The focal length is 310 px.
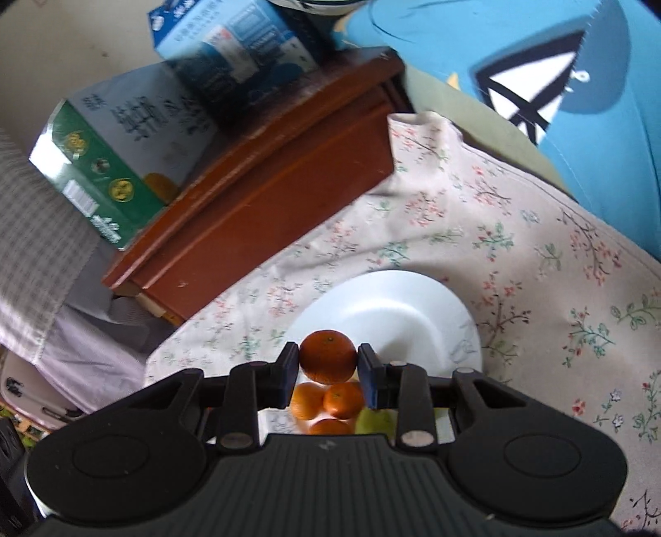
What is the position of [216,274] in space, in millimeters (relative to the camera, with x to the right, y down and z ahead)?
(-157, -5, 422)

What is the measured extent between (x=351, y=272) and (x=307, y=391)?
5.58 inches

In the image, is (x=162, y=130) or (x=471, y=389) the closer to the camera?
(x=471, y=389)

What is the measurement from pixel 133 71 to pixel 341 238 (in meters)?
0.43

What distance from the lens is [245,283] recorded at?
0.43 meters

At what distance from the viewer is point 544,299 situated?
199 mm

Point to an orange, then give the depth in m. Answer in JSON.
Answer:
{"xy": [327, 356], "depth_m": 0.137}

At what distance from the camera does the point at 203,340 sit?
16.86 inches

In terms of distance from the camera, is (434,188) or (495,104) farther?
(434,188)

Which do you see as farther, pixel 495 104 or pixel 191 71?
pixel 191 71

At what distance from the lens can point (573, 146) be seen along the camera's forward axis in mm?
114

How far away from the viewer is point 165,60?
1.357ft

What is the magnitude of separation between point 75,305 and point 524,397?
70.6 centimetres

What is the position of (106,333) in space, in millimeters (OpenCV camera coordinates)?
(-464, 118, 521)

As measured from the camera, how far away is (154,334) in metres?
0.62

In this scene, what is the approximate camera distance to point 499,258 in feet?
0.81

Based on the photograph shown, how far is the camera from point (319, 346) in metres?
0.14

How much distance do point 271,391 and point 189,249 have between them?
1.110 feet
